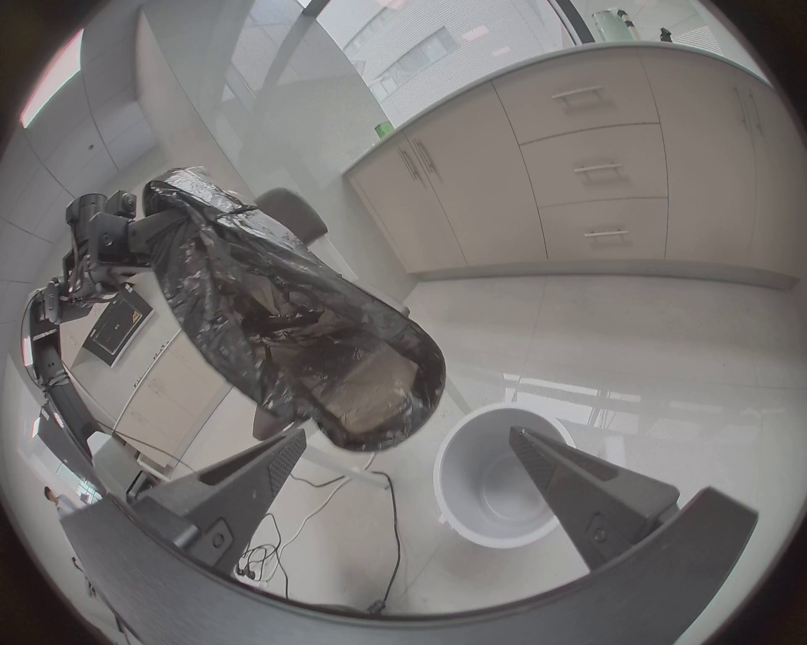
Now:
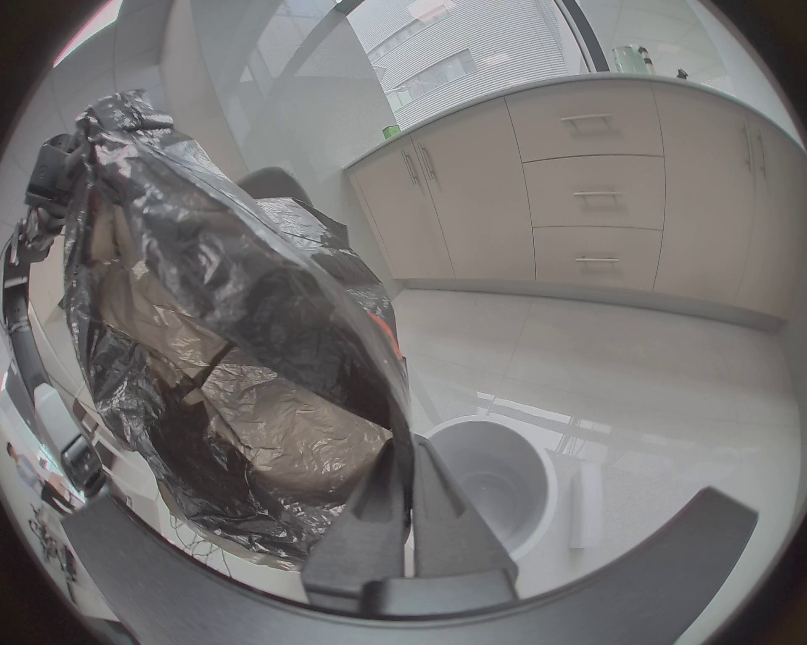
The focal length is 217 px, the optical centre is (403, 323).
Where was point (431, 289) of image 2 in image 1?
[445, 278]
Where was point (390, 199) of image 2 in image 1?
[393, 197]
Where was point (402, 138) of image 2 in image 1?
[396, 136]
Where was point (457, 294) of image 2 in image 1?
[472, 280]
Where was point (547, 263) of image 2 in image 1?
[556, 241]
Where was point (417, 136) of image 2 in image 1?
[411, 131]
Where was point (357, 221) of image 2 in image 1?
[364, 222]
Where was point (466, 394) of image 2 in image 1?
[491, 379]
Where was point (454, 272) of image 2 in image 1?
[466, 260]
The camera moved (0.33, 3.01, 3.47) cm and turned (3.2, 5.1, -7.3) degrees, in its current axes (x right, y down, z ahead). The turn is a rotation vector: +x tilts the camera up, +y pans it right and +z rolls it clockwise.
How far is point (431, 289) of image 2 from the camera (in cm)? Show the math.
In image 1: (445, 278)
Lens distortion: small
Without the rotation = (445, 278) rotated by (-3.2, -5.1, 7.3) degrees = (429, 295)
Disparity in y = 295 − 289 = 6 px, too small to triangulate
Depth ≈ 126.6 cm
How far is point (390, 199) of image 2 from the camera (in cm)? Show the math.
In image 1: (393, 197)
Lens distortion: too large to triangulate
Depth ≈ 92.8 cm
